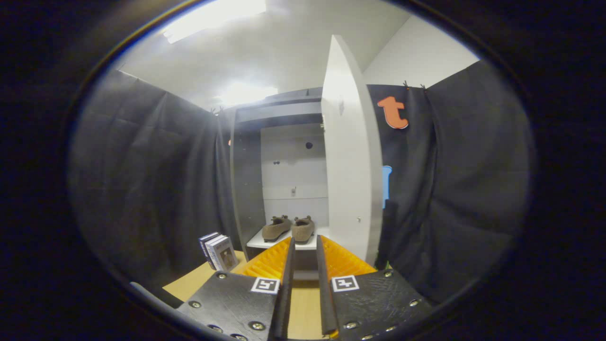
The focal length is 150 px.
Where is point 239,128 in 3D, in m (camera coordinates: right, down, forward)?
(-0.267, -0.218, 0.545)

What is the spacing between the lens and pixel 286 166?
0.798 meters

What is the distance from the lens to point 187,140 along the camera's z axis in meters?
0.789

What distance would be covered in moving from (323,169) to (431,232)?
31.75 inches

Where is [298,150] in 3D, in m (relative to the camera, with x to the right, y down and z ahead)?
(-0.045, -0.155, 0.800)

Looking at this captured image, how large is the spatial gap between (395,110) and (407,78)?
1.555 ft

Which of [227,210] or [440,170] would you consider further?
[227,210]

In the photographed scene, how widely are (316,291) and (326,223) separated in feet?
1.358

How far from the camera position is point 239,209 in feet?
1.689

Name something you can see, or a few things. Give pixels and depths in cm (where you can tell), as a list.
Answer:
- shoe cabinet [245, 189]: 59.0 cm
- wooden floor [194, 281]
- white shelf [258, 242]: 54.1 cm

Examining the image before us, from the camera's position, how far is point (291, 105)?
1.778 feet

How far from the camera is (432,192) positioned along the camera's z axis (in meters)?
0.709

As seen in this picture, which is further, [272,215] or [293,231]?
[272,215]

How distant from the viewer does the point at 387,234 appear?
2.673 ft

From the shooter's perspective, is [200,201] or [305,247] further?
[200,201]

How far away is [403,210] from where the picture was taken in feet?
2.541

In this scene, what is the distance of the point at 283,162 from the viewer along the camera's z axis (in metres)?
0.800

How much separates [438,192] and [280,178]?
3.024 ft
